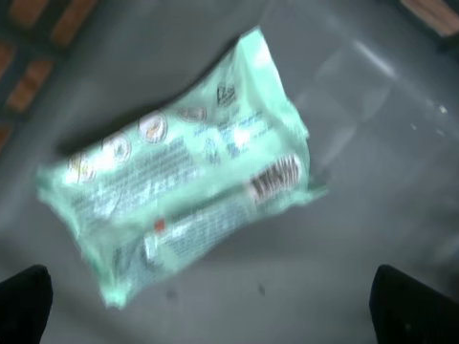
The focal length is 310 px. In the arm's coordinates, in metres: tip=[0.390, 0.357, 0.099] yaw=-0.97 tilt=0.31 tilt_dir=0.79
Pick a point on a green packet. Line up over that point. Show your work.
Green packet: at (200, 170)
Going straight down, the gripper lands at: (209, 228)
Gap right in the image ≈ -0.004 m
Gap up in the image ≈ 0.027 m
Image right, in the arm's axes = (cos(yaw), sin(yaw)) = (cos(-0.97), sin(-0.97)) = (0.565, -0.825)
Image up, in the arm's axes = (-sin(yaw), cos(yaw)) = (0.825, 0.565)
Move = gap right * image right + gap up * image up = -0.004 * (0.565, -0.825) + 0.027 * (0.825, 0.565) = (0.020, 0.019) m
New position = tip + move = (0.390, 0.357) + (0.020, 0.019) = (0.410, 0.376) m
Length of the move = sqrt(0.020^2 + 0.019^2) = 0.028 m
Lined up to begin with (within 0.02 m)? 0.028 >= 0.02, so no
